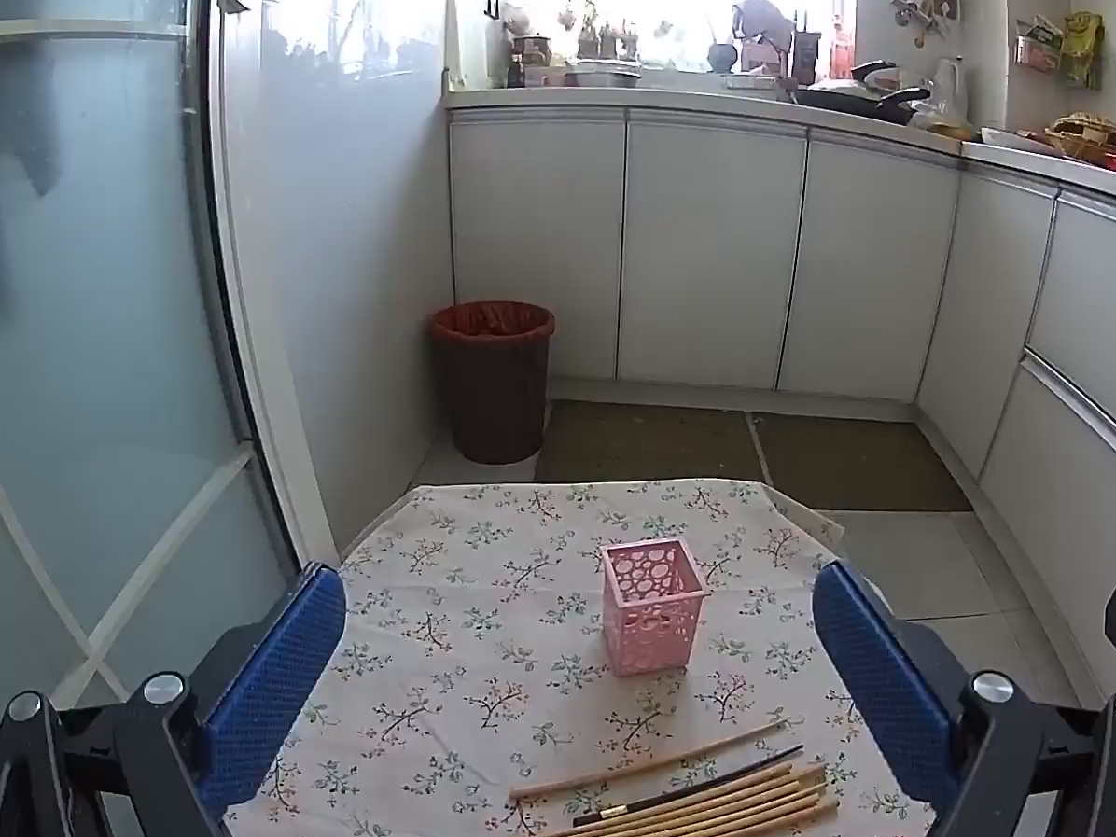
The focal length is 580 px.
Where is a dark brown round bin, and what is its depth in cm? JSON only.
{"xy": [491, 351], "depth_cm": 110.1}
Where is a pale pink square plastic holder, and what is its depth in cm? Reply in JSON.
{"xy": [652, 582], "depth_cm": 49.9}
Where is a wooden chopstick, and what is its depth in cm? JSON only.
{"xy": [652, 763], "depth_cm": 39.3}
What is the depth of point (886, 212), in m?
1.141
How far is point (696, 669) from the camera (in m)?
0.486
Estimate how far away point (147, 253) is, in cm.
31.8
